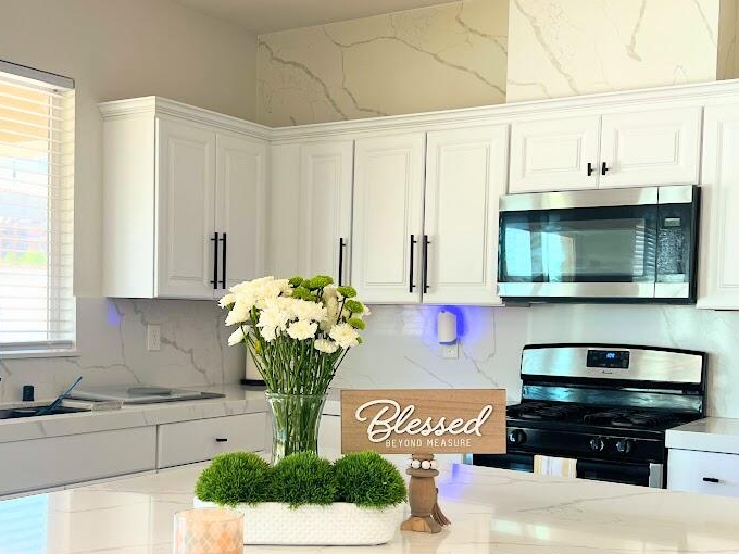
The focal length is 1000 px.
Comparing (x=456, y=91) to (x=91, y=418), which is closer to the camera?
(x=91, y=418)

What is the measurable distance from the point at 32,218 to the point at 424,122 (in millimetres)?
1717

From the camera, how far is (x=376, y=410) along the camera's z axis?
1.71m

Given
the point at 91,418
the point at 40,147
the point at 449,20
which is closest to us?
the point at 91,418

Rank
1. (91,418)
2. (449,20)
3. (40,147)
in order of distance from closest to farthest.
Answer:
(91,418) < (40,147) < (449,20)

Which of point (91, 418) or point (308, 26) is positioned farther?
point (308, 26)

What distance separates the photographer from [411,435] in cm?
172

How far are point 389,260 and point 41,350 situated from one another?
1.55m

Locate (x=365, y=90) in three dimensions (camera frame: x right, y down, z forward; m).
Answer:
(-0.02, -0.92, 5.02)

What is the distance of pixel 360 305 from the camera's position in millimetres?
1741

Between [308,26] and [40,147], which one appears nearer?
[40,147]

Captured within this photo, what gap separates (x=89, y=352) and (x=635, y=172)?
92.7 inches

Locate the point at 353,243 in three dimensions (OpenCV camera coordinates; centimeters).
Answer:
(-7, -15, 459)

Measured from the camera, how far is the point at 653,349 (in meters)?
4.12

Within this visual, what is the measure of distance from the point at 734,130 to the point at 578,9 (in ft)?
2.86

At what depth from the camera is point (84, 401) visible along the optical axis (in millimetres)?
3886

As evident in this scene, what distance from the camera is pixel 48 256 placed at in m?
4.12

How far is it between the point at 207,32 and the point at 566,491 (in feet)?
11.5

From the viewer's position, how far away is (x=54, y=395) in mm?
4024

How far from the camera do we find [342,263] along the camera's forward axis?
461 cm

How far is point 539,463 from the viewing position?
12.4 feet

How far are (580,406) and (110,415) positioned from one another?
1.89 metres

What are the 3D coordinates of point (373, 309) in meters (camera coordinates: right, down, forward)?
(0.02, 0.16, 4.95)
